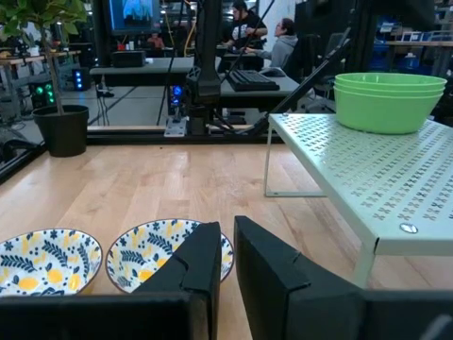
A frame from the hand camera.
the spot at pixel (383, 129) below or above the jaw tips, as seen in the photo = above
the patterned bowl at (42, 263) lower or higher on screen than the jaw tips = lower
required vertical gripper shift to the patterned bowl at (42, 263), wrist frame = 14.4 centimeters down
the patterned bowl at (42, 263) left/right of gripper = left
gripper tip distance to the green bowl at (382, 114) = 32.9 centimeters
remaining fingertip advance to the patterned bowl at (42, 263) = 17.1 centimeters
